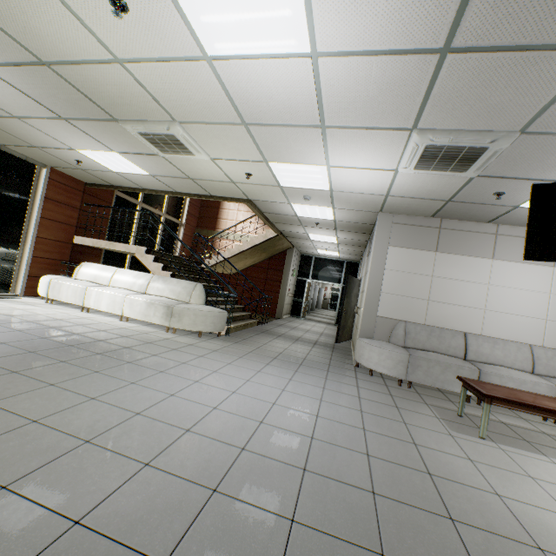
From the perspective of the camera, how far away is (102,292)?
20.2ft

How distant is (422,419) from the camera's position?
353cm

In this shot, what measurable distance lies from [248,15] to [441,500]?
3.86 metres

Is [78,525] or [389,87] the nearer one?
[78,525]

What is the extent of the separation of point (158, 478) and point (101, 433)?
67 cm

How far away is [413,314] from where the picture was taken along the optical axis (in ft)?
18.6

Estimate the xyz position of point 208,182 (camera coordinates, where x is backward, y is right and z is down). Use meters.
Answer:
(-6.02, -1.50, -2.06)

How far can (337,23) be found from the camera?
6.68ft

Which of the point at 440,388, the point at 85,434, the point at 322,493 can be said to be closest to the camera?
the point at 322,493

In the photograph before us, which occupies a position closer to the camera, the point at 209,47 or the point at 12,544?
the point at 12,544

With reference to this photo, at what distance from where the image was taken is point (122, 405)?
8.38 ft

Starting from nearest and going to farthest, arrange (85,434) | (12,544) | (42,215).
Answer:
(12,544), (85,434), (42,215)

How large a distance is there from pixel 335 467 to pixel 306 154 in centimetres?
376

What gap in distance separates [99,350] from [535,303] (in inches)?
294

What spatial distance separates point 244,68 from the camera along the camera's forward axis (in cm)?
262

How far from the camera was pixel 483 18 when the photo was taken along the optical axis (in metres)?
1.83

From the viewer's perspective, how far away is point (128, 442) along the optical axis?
2.04 meters

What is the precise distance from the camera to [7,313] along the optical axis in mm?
5035

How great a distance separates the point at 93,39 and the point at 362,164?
334 cm

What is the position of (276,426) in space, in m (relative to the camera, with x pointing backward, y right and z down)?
(-2.68, -0.01, 1.43)

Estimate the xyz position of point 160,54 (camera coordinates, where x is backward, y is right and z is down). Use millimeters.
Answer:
(-2631, -1114, -2117)

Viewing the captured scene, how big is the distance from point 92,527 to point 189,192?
670 centimetres

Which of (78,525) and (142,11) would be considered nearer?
(78,525)
